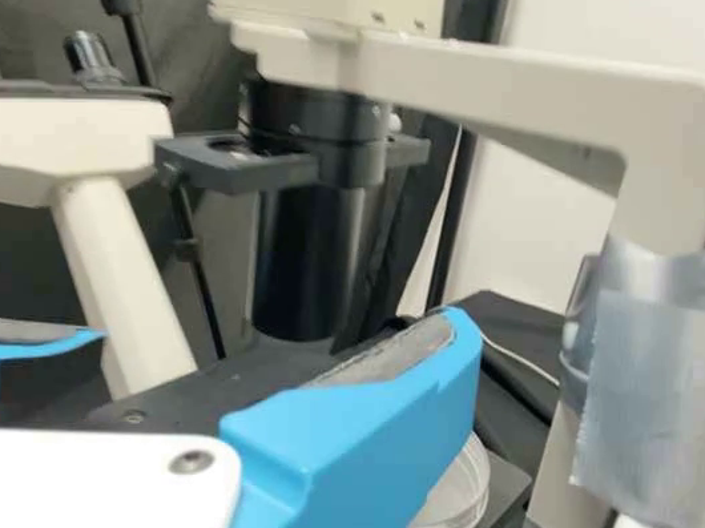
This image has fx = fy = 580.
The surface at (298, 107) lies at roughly 21.3 cm from the camera.
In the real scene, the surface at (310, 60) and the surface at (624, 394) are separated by 14.6 cm, point to point.
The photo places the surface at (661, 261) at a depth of 14.1 cm.
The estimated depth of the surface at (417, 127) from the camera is 114.2 cm.
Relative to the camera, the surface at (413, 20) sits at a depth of 20.5 cm.
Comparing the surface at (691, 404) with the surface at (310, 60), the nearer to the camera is the surface at (691, 404).
